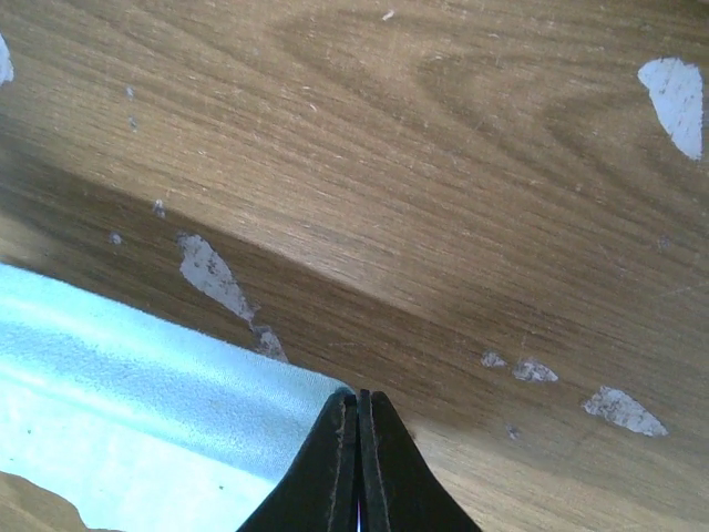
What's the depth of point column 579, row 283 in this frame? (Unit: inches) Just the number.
3.9
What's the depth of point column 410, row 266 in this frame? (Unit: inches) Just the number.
4.2
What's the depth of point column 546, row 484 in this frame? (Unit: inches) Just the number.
4.3
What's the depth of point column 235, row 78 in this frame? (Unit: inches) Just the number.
4.3
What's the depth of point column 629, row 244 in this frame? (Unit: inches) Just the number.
3.8
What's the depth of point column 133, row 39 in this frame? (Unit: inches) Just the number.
4.5
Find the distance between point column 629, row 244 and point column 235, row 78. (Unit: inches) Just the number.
4.0
